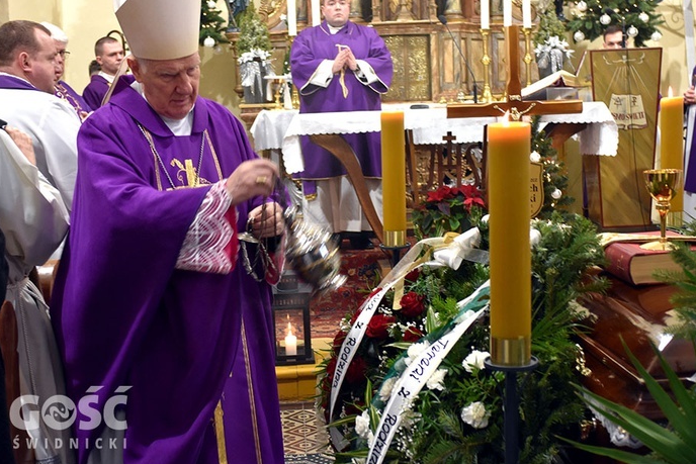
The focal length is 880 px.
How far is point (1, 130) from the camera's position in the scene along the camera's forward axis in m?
2.27

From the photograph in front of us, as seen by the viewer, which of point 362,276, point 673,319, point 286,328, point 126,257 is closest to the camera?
point 673,319

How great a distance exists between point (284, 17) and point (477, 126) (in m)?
3.89

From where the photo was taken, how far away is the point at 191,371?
2.29 meters

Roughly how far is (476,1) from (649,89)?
8.13ft

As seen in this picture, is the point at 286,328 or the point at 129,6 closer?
the point at 129,6

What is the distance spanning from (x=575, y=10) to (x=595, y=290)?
8716mm

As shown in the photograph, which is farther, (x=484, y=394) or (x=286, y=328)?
(x=286, y=328)

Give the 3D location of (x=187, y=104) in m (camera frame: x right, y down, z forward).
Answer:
(-0.44, -0.35, 2.41)

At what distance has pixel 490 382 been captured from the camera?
1.80 metres

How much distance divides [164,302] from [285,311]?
1773 mm

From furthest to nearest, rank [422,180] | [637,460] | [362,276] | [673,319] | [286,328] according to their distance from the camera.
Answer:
[422,180], [362,276], [286,328], [673,319], [637,460]

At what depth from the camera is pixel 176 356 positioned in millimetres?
2330

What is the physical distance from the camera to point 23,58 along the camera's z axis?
387 cm

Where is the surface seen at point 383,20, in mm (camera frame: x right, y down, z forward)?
(390, -2295, 9539)

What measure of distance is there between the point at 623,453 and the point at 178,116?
169 centimetres

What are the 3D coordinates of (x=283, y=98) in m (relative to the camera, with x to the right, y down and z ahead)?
(-0.66, -1.37, 9.03)

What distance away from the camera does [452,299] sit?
2.09m

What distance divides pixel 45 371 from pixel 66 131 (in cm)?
161

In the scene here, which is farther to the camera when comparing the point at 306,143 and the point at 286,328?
the point at 306,143

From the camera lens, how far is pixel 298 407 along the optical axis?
13.1 ft

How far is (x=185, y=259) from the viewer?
7.34ft

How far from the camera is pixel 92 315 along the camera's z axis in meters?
2.28
